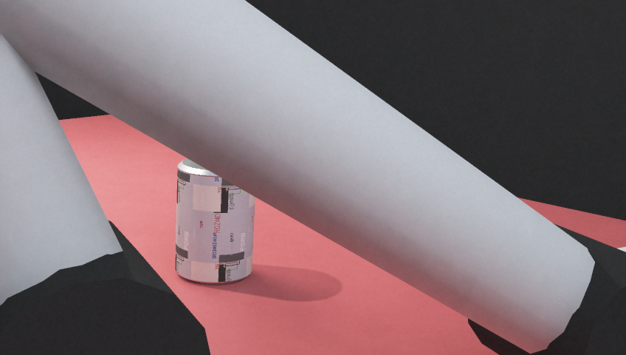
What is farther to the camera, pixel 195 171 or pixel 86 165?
pixel 86 165

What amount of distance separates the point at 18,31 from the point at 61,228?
0.075 m

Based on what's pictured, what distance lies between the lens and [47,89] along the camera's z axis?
472.7 centimetres

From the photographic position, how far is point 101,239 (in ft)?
1.080

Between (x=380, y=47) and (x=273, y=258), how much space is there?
10.098 ft

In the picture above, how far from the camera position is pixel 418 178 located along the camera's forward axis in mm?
381

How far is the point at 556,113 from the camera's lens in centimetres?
353.5

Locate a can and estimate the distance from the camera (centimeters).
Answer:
[212,228], 74.0 centimeters

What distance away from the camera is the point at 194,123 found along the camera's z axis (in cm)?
32.9

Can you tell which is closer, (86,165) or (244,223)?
(244,223)

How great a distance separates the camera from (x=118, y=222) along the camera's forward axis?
930mm

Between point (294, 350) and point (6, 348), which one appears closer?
point (6, 348)

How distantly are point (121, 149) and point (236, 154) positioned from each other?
101.4cm

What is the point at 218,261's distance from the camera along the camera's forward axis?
748mm

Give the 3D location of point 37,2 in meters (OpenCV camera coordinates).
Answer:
(-0.097, -0.062, 0.286)

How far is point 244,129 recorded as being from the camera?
33.4 cm

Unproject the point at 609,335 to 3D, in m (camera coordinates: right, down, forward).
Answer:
(0.162, 0.086, 0.444)

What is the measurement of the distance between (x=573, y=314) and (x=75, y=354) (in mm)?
275
